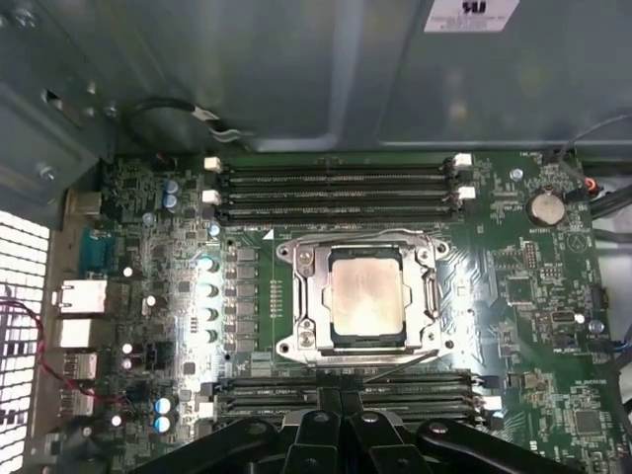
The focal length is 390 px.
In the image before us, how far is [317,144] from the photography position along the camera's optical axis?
24.7 centimetres

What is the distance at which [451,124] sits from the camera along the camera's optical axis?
0.223 m

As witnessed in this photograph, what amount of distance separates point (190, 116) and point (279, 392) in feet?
0.522

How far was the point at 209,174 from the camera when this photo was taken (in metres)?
0.228

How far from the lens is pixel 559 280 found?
0.770 ft

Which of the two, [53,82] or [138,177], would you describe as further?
[138,177]

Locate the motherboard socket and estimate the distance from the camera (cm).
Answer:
(297, 296), 22.8 cm

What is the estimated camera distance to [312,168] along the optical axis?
24.3 cm

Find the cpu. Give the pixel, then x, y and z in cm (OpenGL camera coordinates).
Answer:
(367,296), at (3.0, -3.1, -22.4)

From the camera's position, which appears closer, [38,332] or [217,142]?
[38,332]

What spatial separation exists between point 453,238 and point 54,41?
219mm

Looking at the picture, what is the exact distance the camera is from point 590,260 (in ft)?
0.779

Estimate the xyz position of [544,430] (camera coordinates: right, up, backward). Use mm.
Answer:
(129, -106, -217)

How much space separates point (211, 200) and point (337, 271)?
8.3cm

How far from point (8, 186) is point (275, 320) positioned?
5.63 inches

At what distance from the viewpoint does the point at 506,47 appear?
16.0 cm

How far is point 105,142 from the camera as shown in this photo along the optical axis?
200 millimetres

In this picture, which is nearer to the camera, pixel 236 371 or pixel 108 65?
pixel 108 65

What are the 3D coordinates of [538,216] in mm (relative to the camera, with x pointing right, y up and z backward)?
(136, 15, -236)
